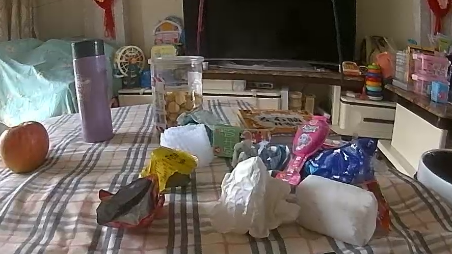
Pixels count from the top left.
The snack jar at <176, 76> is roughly 9.0 cm across.
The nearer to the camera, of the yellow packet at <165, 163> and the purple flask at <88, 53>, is the yellow packet.
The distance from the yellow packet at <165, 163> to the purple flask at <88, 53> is 30.3 cm.
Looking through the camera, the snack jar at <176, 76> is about 54.1 cm away.
